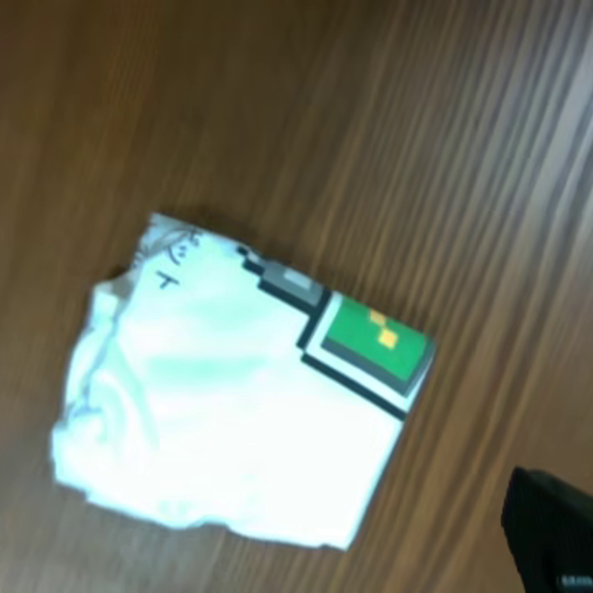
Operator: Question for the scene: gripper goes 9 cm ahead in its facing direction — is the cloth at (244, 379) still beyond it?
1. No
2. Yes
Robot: 2.
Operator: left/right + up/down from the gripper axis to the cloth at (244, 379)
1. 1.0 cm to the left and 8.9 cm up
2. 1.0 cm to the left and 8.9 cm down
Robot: 2.
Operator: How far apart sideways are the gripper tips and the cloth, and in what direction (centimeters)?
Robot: 1.0 cm to the left
